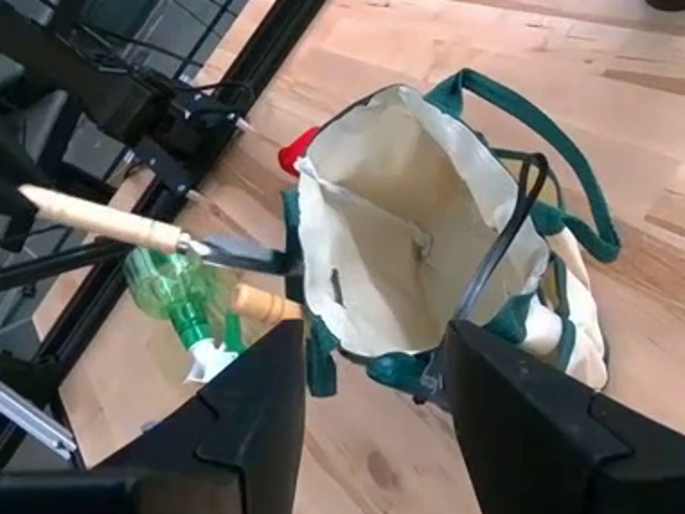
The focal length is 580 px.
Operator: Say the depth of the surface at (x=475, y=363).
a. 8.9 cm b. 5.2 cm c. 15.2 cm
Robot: a.
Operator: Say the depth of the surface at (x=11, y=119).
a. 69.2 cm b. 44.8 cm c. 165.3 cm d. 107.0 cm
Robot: d.
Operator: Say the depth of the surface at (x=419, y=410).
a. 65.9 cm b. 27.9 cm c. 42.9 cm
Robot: c.
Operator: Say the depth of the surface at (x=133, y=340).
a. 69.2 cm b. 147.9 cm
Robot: a.
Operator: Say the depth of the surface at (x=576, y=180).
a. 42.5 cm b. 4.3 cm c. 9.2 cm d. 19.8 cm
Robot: a.
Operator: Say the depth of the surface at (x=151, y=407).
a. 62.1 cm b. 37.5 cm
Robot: a.
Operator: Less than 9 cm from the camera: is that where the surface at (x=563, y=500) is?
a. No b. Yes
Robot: b.
